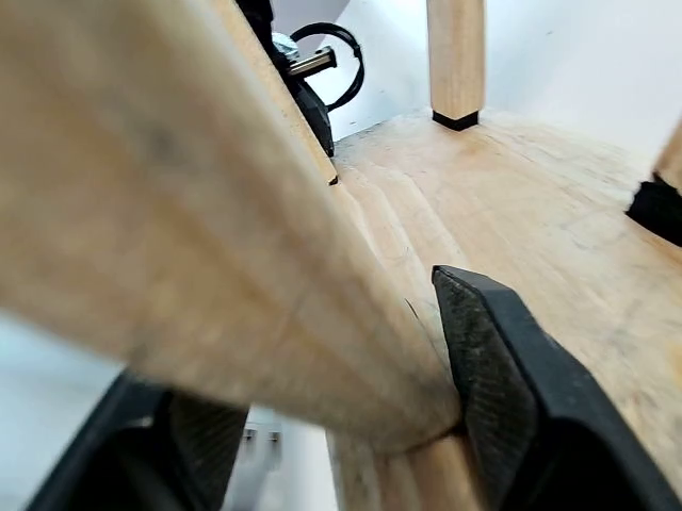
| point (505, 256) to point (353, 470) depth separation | 1.4 inches |
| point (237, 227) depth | 1.9 inches |
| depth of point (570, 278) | 4.0 inches |
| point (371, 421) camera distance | 2.7 inches |
